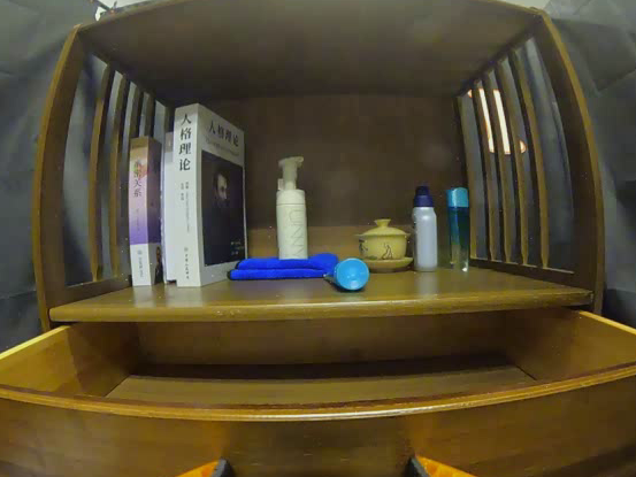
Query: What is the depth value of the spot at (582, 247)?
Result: 304 millimetres.
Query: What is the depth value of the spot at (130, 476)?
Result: 117 millimetres.
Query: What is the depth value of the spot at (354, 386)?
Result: 362 millimetres.
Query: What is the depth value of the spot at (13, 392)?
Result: 121 millimetres.
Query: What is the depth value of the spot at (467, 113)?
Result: 593 millimetres.
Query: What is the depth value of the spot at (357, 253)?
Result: 630 millimetres.
